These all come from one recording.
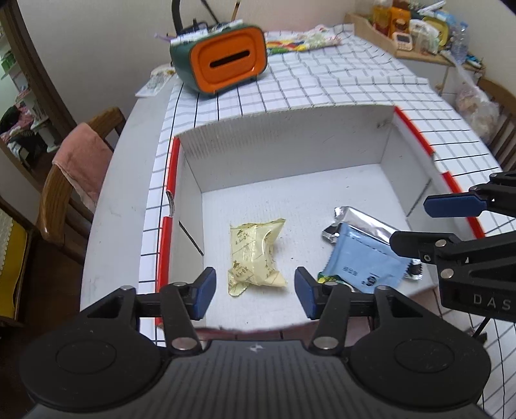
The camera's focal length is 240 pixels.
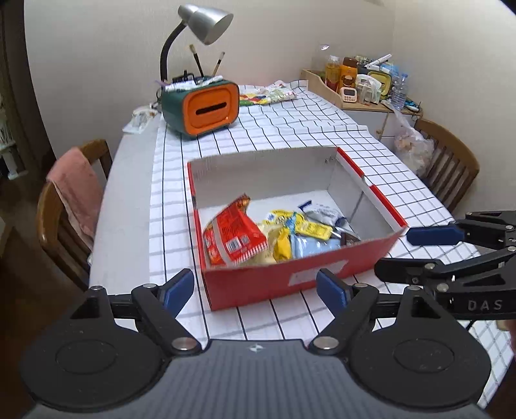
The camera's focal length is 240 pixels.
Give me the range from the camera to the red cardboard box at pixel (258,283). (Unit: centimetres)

27.2 centimeters

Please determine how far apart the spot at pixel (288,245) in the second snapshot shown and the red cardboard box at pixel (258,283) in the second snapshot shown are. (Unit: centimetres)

8.6 centimeters

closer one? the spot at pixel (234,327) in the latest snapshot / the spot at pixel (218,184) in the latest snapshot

the spot at pixel (234,327) in the latest snapshot

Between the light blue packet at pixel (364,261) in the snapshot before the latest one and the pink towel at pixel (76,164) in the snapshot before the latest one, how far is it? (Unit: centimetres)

64.4 centimeters

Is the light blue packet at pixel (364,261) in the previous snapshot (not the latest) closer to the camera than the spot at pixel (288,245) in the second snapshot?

yes

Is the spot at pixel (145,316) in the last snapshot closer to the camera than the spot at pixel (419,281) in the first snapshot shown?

yes

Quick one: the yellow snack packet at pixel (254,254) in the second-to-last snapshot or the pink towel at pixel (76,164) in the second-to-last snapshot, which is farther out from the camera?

the pink towel

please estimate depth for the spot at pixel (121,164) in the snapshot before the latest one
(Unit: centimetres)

41.9 centimeters

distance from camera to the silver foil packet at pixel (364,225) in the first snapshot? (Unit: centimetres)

25.8 centimeters

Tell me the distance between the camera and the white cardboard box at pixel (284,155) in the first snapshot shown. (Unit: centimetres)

30.5 centimeters

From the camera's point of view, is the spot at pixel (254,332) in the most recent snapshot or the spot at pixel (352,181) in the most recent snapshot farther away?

the spot at pixel (352,181) in the most recent snapshot

